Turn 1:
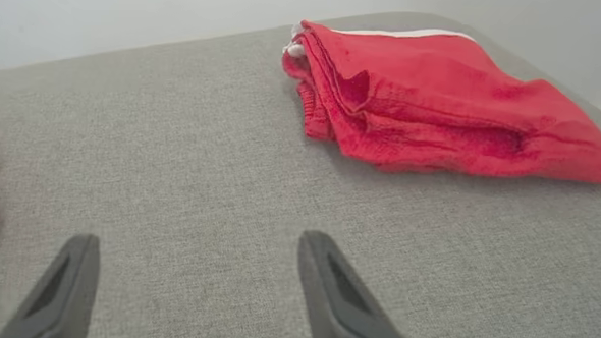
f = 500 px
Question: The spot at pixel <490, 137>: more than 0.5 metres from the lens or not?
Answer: no

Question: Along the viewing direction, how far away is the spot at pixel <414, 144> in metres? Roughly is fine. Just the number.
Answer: 0.28

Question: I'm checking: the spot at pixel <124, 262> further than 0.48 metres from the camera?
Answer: no

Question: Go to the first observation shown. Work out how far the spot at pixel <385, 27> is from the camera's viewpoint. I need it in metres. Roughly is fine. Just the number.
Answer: 0.53

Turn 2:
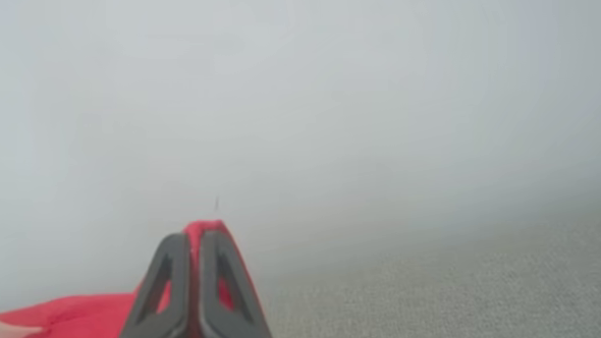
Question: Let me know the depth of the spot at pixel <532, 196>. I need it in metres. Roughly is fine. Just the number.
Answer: 0.55

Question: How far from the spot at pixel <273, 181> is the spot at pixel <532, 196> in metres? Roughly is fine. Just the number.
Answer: 0.26

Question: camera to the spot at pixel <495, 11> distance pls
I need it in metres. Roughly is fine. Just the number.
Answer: 0.46

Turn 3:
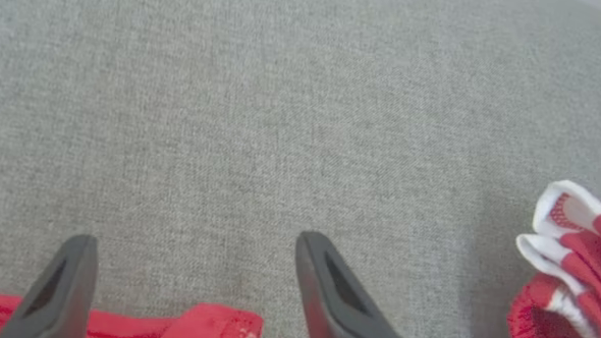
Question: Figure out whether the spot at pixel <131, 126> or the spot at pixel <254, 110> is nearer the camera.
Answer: spot at pixel <131, 126>

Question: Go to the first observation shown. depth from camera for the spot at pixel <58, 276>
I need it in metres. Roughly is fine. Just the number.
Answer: 0.09

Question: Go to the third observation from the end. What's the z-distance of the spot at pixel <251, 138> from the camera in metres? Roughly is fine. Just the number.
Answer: 0.33

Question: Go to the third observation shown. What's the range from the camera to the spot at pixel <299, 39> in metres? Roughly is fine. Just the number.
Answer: 0.21

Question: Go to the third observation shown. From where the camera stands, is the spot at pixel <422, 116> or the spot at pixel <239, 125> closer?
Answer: spot at pixel <239, 125>

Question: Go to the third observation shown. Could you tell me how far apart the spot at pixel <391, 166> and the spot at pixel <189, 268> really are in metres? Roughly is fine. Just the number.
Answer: 0.09

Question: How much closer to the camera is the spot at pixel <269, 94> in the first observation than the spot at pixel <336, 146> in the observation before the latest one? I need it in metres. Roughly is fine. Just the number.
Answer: 0.13

